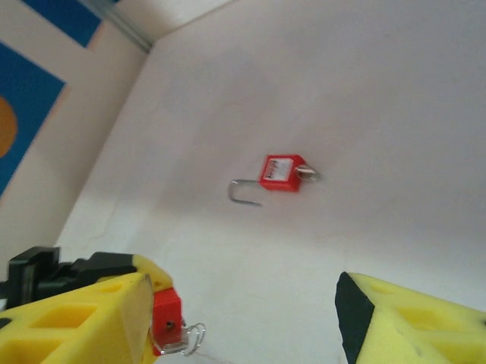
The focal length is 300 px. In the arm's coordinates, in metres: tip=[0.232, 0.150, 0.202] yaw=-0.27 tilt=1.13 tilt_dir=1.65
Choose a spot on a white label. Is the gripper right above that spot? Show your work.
White label: pixel (279, 167)
Where the gripper would land: (393, 333)
Gap right in the image ~ -0.076 m
Gap up in the image ~ 0.172 m
Image right, in the arm's axes = (cos(yaw), sin(yaw)) = (cos(-0.27), sin(-0.27)) = (0.964, -0.267)
Image up, in the arm's axes = (-sin(yaw), cos(yaw)) = (0.267, 0.964)
Move = gap right * image right + gap up * image up = -0.076 * (0.964, -0.267) + 0.172 * (0.267, 0.964) = (-0.027, 0.186) m
Target = tip + move = (0.232, 0.150) + (-0.027, 0.186) = (0.205, 0.336) m
Distance to move = sqrt((-0.027)**2 + 0.186**2) = 0.188 m
Lined up (within 0.02 m)? 0.188 >= 0.02, so no
